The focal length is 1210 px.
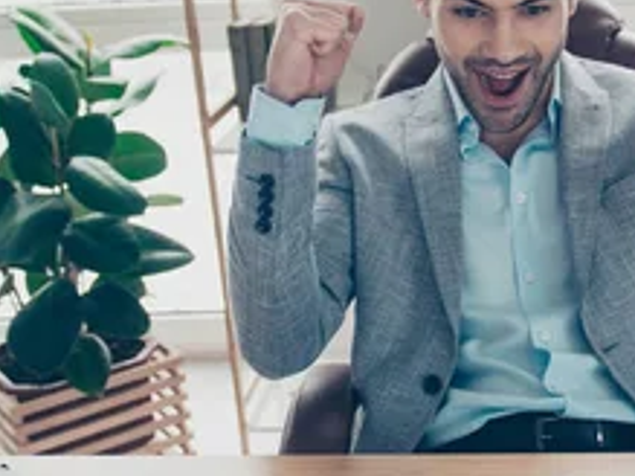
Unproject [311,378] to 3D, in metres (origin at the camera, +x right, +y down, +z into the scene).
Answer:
(-0.01, 0.17, 1.46)

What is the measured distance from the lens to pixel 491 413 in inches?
60.7

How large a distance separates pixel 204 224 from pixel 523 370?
6.62ft

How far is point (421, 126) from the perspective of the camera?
5.37ft

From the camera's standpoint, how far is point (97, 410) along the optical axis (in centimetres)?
239

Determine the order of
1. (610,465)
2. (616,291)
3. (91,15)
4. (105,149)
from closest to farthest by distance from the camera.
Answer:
(610,465) → (616,291) → (105,149) → (91,15)

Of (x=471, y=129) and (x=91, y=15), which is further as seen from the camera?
(x=91, y=15)

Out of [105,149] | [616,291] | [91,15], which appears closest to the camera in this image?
[616,291]

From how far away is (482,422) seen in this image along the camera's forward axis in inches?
60.6

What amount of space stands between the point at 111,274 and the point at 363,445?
80 centimetres

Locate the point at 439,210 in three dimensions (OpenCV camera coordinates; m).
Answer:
(0.16, -0.04, 1.57)

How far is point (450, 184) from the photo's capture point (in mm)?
1584

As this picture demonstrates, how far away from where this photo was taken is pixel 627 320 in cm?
152

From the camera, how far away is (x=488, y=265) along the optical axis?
5.30ft

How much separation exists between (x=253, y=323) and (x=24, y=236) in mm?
693

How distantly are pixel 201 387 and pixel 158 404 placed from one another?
776 mm

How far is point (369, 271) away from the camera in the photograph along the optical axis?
1.60 meters

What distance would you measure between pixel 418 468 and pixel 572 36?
801mm

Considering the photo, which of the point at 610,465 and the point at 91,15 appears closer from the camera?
the point at 610,465

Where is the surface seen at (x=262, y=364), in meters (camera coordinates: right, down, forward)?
(-0.07, 0.16, 1.57)

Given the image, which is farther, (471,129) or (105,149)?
(105,149)

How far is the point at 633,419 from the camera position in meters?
1.50

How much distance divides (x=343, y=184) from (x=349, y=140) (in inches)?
2.6
